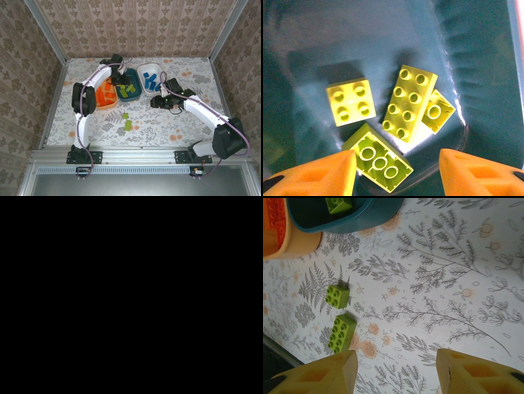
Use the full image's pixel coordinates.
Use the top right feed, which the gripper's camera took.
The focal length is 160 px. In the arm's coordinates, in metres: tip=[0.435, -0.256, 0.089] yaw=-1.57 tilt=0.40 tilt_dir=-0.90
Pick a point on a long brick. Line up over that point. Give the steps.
Long brick: pixel (410, 103)
Spot straight below the gripper: (376, 121)
Error right in the picture ≈ 0.024 m
Error up in the picture ≈ 0.020 m
Picture right, in the arm's axes = (cos(yaw), sin(yaw)) = (cos(-1.57), sin(-1.57)) = (0.001, -1.000)
Picture up, in the arm's axes = (-sin(yaw), cos(yaw)) = (1.000, 0.001)
Move = error right × picture right + error up × picture up = 0.024 × (0.001, -1.000) + 0.020 × (1.000, 0.001) = (0.020, -0.024) m
Goal = tip + move = (0.435, -0.256) + (0.020, -0.024) = (0.455, -0.280) m
Length of the move = √(0.020² + (-0.024)²) = 0.031 m
Already lined up (within 0.02 m)? 0.031 ≥ 0.02, so no
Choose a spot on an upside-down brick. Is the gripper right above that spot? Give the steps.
Upside-down brick: pixel (379, 163)
Spot straight below the gripper: (376, 121)
Error right in the picture ≈ -0.003 m
Error up in the picture ≈ -0.035 m
Picture right, in the arm's axes = (cos(yaw), sin(yaw)) = (cos(-1.57), sin(-1.57)) = (0.001, -1.000)
Picture up, in the arm's axes = (-sin(yaw), cos(yaw)) = (1.000, 0.001)
Move = error right × picture right + error up × picture up = -0.003 × (0.001, -1.000) + (-0.035) × (1.000, 0.001) = (-0.035, 0.003) m
Goal = tip + move = (0.435, -0.256) + (-0.035, 0.003) = (0.400, -0.253) m
Length of the move = √((-0.035)² + 0.003²) = 0.035 m
Lined up (within 0.02 m)? 0.035 ≥ 0.02, so no
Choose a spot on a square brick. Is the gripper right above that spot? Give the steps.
Square brick: pixel (349, 100)
Spot straight below the gripper: (376, 121)
Error right in the picture ≈ -0.024 m
Error up in the picture ≈ 0.026 m
Picture right, in the arm's axes = (cos(yaw), sin(yaw)) = (cos(-1.57), sin(-1.57)) = (0.001, -1.000)
Picture up, in the arm's axes = (-sin(yaw), cos(yaw)) = (1.000, 0.001)
Move = error right × picture right + error up × picture up = -0.024 × (0.001, -1.000) + 0.026 × (1.000, 0.001) = (0.026, 0.024) m
Goal = tip + move = (0.435, -0.256) + (0.026, 0.024) = (0.461, -0.232) m
Length of the move = √(0.026² + 0.024²) = 0.035 m
Lined up (within 0.02 m)? 0.035 ≥ 0.02, so no
